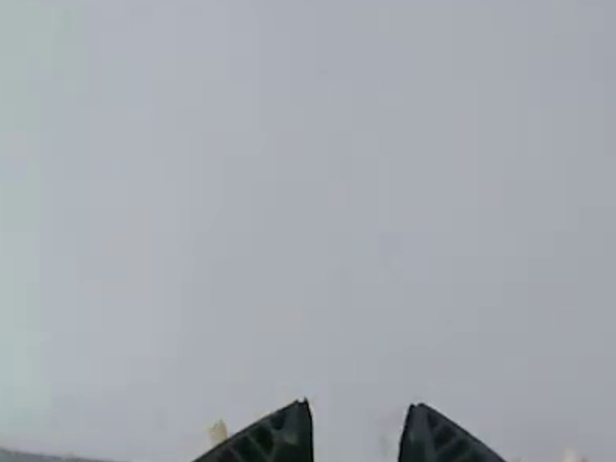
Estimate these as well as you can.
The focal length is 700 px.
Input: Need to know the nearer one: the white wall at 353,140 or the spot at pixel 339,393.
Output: the white wall at 353,140
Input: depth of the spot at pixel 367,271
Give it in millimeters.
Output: 426 millimeters
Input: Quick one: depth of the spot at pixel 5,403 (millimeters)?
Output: 643 millimeters
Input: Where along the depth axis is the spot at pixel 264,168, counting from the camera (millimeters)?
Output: 427 millimeters
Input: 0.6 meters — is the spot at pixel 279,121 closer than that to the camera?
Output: yes
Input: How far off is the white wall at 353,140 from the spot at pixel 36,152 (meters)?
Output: 0.230 meters
